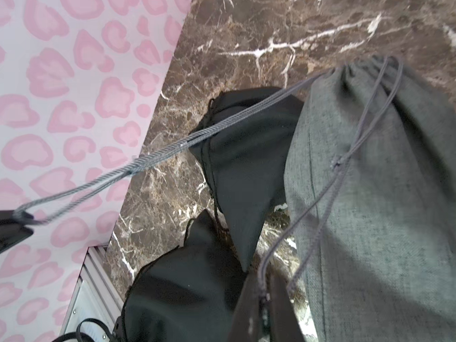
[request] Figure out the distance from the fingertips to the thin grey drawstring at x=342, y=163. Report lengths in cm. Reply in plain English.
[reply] I'd put it at 9.9 cm.
